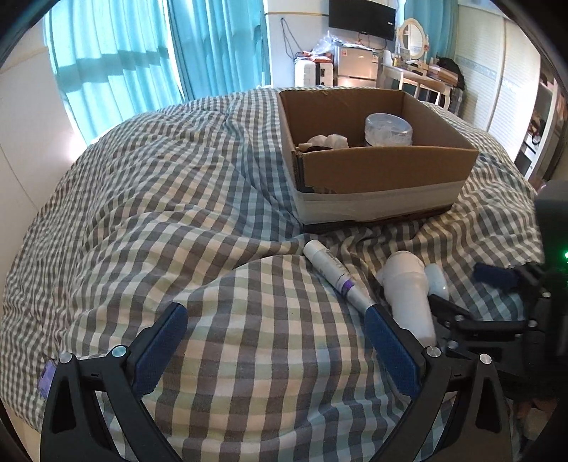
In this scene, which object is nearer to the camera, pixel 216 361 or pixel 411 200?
pixel 216 361

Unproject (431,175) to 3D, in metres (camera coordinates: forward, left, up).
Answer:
(0.174, -0.160, 0.070)

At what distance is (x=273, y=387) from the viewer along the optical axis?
0.099 meters

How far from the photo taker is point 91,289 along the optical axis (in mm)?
125

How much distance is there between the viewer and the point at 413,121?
10.22 inches

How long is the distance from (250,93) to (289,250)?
53.9cm

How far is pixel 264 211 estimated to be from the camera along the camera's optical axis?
9.86 inches

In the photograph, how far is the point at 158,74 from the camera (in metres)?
1.145

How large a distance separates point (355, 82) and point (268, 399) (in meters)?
2.210

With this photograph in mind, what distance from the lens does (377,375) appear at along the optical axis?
0.427ft

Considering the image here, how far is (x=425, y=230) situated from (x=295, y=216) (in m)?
0.163

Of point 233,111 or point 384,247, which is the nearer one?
point 384,247

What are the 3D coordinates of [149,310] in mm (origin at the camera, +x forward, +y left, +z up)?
(116, 79, -41)

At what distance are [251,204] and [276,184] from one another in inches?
2.38

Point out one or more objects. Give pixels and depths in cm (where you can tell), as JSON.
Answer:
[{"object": "checked bedspread", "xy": [160, 213], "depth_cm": 18.2}, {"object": "clear jar", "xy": [389, 130]}, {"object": "tube", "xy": [328, 272], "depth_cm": 18.2}]

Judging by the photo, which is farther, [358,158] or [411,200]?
[411,200]

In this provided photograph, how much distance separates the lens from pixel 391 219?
0.756 ft

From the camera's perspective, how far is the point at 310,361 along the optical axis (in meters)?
0.118
